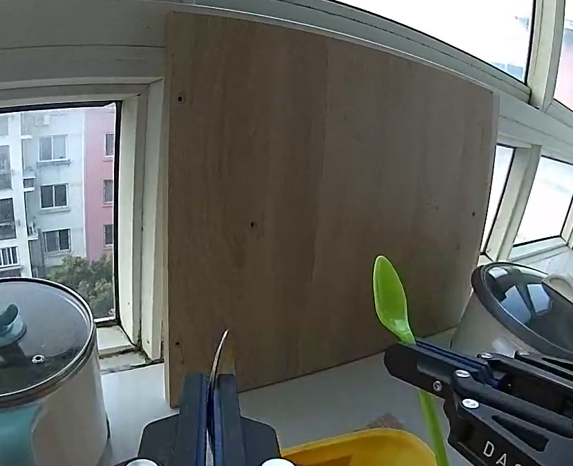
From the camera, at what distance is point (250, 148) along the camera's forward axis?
41.3cm

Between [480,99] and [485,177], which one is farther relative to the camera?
[485,177]

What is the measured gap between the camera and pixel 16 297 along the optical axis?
32.7 centimetres

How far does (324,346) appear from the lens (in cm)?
54.6

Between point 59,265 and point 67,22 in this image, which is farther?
point 59,265

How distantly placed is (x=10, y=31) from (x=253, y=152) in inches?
10.12

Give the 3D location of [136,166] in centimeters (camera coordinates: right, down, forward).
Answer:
(-15.4, -7.1, 42.2)

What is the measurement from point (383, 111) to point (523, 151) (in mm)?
651

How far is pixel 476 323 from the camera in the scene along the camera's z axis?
53.1 cm

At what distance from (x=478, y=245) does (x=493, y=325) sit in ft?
0.80

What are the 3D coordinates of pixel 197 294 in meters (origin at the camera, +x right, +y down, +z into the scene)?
(-0.090, 0.062, 0.422)

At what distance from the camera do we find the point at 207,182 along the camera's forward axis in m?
0.40

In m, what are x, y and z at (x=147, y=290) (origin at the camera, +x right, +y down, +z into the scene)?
(-0.161, 0.067, 0.475)

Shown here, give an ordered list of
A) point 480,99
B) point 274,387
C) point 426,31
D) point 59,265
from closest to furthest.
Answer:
point 59,265 < point 274,387 < point 480,99 < point 426,31

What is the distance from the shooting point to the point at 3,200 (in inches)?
15.51

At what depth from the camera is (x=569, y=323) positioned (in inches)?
19.56

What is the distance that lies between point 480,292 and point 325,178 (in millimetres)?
265

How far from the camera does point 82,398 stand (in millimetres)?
291

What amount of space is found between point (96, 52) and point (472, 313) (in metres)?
0.55

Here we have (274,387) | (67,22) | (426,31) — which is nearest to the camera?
(67,22)

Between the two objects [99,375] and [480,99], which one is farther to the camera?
[480,99]

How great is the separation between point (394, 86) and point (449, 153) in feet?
0.50

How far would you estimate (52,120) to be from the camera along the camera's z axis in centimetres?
39.1
